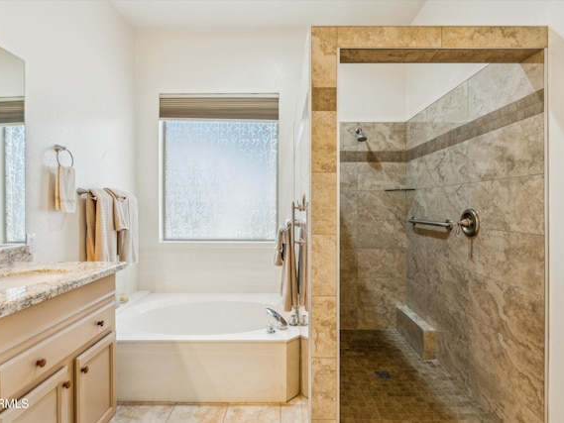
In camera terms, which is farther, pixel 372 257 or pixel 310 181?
pixel 372 257

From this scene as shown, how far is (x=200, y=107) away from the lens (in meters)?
2.85

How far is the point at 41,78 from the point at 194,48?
1.43m

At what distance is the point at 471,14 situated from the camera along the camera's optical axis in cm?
176

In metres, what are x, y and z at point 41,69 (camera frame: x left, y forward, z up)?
(1.36, 1.73, 0.80)

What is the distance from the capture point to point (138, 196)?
2.85 meters

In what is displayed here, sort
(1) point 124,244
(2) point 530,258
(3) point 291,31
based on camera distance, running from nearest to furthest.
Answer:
(2) point 530,258 → (1) point 124,244 → (3) point 291,31

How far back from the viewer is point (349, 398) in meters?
1.49

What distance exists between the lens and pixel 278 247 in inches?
84.3

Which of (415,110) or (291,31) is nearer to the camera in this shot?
(415,110)

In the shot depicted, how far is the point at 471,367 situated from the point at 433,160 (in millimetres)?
1035

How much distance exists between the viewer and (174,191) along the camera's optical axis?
9.55ft

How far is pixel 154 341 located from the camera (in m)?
1.91

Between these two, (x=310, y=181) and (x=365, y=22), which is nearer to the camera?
(x=310, y=181)

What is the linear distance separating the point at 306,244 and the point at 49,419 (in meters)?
1.22

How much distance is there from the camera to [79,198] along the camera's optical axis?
208cm

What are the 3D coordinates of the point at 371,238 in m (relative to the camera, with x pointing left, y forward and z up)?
(-0.46, 1.62, -0.14)

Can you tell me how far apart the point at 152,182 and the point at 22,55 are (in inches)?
54.3

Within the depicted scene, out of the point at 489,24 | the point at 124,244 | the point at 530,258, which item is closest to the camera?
the point at 530,258

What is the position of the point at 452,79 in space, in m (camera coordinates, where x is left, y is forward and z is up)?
(-0.83, 1.54, 0.64)

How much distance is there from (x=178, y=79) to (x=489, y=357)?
9.88 ft

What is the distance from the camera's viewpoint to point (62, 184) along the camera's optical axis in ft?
5.92

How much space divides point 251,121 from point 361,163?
62.3 inches
